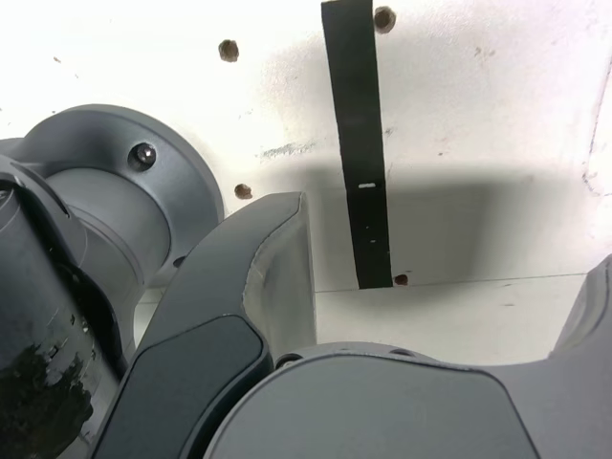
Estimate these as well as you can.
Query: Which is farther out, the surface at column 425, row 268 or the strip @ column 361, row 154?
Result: surface at column 425, row 268
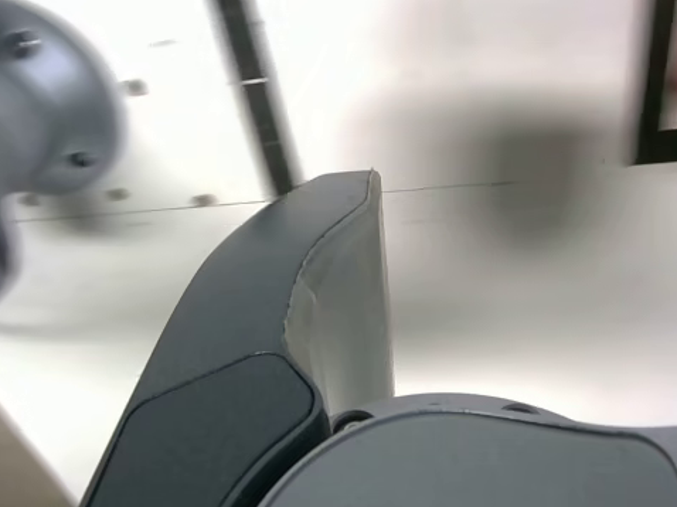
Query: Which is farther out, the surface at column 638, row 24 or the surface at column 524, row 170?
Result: surface at column 524, row 170
